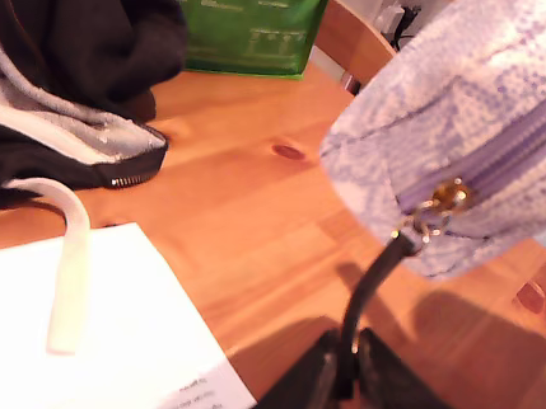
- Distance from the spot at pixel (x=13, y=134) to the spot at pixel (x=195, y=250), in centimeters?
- about 13.2cm
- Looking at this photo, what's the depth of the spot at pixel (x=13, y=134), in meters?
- about 0.376m
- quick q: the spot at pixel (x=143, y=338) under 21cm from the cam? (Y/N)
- N
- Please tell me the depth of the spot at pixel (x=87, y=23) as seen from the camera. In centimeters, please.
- about 39.9cm
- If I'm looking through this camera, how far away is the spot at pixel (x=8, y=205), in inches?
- about 13.7in
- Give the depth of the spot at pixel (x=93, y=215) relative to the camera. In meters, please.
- about 0.366m
